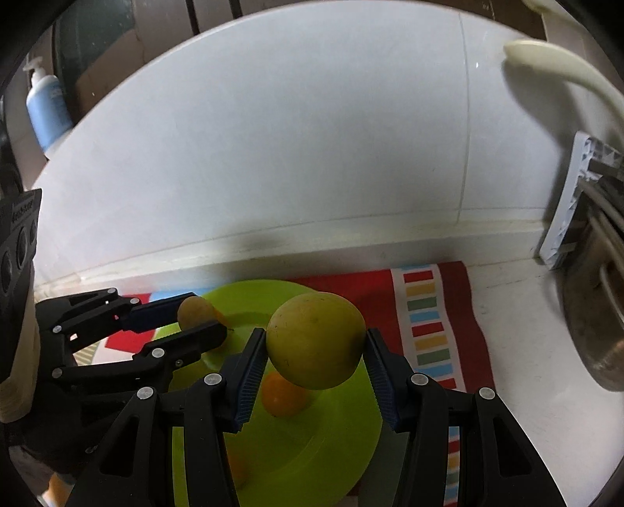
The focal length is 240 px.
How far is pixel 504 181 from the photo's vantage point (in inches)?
6.51

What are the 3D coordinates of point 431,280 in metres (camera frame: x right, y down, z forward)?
(0.102, 0.011, 0.194)

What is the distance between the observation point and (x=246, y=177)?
7.18 inches

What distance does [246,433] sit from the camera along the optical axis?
0.142 meters

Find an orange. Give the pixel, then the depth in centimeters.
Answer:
[283,394], 13.9 centimeters

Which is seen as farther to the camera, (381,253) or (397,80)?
(381,253)

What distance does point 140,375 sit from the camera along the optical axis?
8.2 cm

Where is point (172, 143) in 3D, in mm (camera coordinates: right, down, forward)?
(-119, -104, 155)

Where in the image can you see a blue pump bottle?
(45, 105)

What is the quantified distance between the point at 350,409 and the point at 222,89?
0.784 feet

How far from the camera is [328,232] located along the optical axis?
21.5 cm

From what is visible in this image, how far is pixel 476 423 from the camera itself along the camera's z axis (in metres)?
0.052

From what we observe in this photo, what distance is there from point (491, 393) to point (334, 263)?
17.6 centimetres

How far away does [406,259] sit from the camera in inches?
8.46

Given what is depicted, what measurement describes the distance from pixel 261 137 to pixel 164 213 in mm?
130

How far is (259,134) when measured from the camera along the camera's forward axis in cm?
15.7

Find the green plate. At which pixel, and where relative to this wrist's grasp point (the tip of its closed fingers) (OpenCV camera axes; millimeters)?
(339, 429), offset (14, 67, 0)

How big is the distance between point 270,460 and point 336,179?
217 mm

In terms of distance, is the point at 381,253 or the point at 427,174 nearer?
the point at 427,174

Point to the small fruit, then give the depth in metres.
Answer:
(193, 310), 0.140 metres

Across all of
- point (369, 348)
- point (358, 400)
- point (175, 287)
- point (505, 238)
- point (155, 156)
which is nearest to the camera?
point (369, 348)
